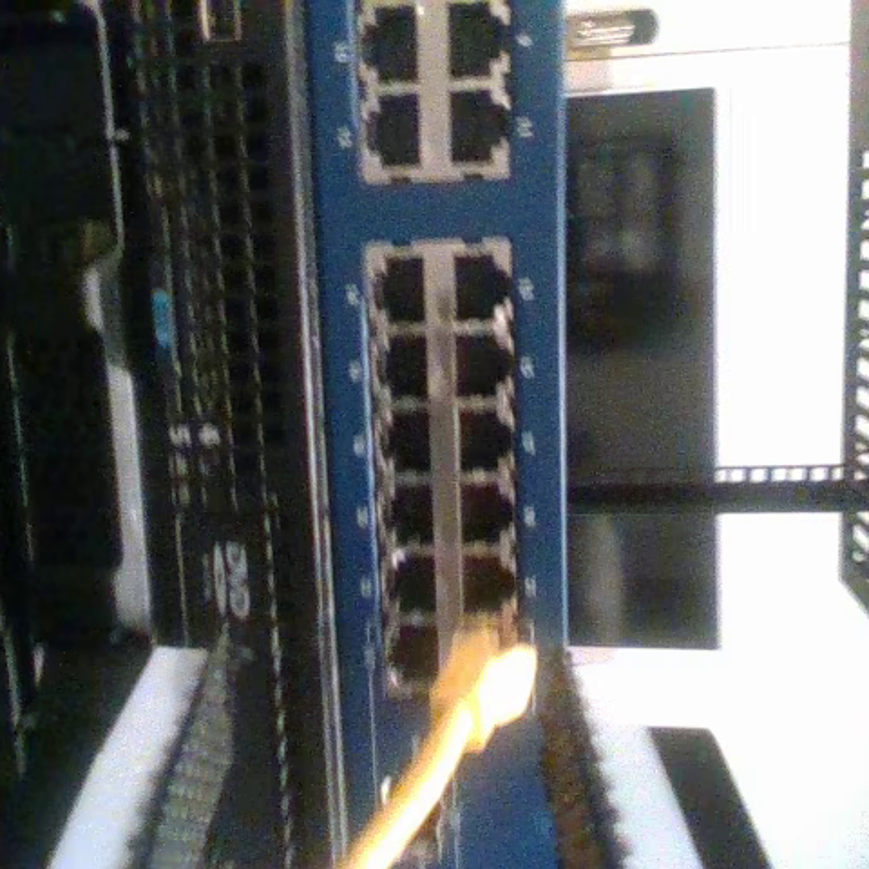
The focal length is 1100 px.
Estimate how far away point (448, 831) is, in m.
0.217
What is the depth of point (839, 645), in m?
2.462
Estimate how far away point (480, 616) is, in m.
0.208
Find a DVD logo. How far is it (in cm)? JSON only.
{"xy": [230, 560], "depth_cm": 20.0}
